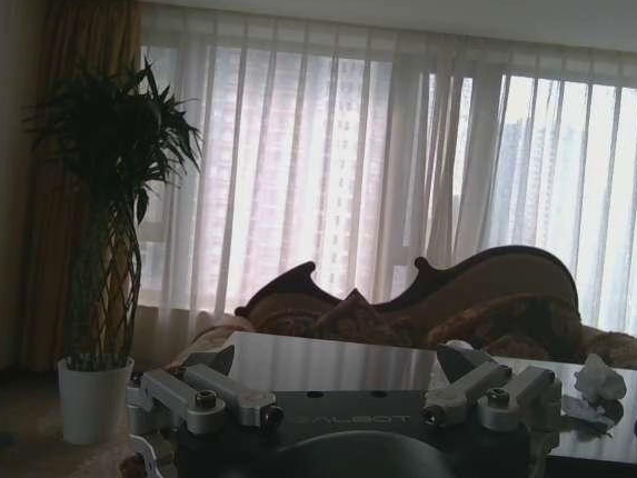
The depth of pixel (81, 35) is 2.54 m.
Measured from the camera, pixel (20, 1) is 2.33 m away.
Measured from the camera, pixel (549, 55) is 2.78 m away.
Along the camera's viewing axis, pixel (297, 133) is 2.74 m out.
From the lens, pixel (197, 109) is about 2.74 m away.
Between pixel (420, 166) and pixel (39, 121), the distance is 2.28 m.
